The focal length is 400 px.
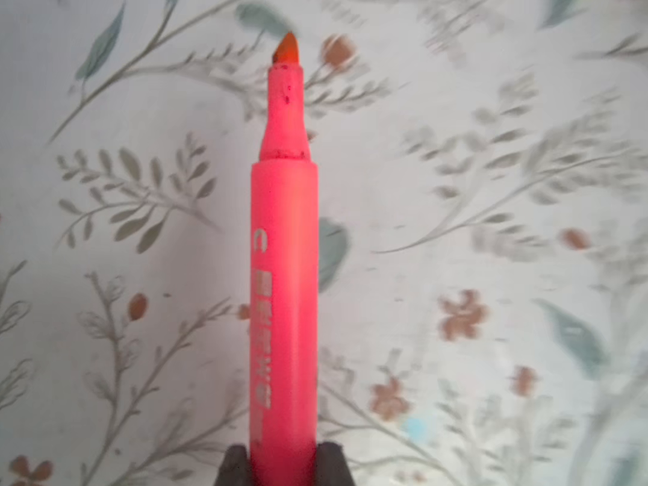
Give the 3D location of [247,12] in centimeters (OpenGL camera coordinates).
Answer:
(-2.7, 7.4, -13.6)

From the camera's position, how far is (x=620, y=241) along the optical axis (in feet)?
0.50

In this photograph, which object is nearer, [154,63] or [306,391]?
[306,391]

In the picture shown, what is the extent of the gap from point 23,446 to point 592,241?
197 millimetres

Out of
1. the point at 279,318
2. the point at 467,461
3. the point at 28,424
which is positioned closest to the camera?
the point at 279,318

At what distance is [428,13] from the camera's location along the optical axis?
5.77 inches

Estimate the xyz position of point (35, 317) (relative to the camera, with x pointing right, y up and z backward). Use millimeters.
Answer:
(-91, -22, -120)

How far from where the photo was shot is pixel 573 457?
145 mm

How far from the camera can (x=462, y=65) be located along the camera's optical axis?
0.483ft

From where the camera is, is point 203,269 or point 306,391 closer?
point 306,391

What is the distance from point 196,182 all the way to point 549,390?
135 millimetres

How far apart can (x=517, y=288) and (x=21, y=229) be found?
164 millimetres

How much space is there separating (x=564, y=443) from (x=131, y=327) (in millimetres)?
148

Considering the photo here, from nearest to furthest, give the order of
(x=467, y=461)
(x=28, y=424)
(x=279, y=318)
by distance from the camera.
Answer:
(x=279, y=318)
(x=28, y=424)
(x=467, y=461)

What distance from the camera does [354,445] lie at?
5.25 inches

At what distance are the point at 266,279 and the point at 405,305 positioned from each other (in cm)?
6.8

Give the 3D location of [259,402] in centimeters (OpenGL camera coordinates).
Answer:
(-1.4, -3.2, -8.6)

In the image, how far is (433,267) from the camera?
141 millimetres

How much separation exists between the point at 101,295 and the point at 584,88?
0.591 feet

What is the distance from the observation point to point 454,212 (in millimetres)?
143

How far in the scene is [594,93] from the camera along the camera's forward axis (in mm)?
154

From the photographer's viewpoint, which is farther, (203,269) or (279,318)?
(203,269)

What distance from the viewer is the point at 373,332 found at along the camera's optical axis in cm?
13.7
